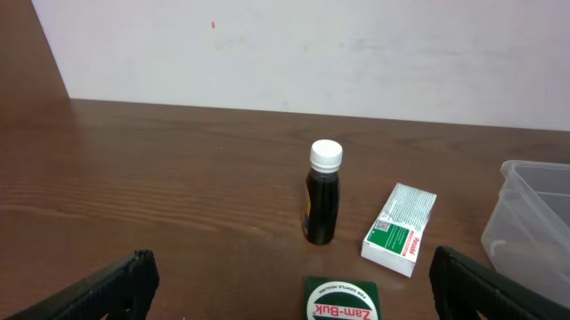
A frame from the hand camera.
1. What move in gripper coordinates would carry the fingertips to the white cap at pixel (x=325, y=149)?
1.4in right; 1.4in down; 6.8in forward.
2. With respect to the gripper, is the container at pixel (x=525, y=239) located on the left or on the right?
Right.
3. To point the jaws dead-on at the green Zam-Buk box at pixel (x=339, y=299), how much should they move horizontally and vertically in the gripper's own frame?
1.7in right; 5.3in down.
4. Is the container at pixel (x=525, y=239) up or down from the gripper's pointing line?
Down.
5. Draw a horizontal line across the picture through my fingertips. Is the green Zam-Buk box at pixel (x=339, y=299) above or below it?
Below.
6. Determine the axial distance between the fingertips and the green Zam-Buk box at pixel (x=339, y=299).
3.6in.
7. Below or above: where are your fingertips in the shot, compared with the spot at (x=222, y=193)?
Below.
